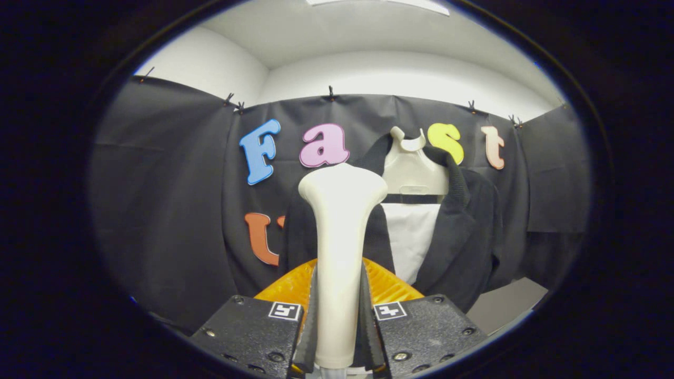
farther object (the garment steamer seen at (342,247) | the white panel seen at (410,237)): the white panel
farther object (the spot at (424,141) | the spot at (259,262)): the spot at (259,262)
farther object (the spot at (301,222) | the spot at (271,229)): the spot at (271,229)
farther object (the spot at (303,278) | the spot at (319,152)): the spot at (319,152)
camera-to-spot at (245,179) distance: 75 cm
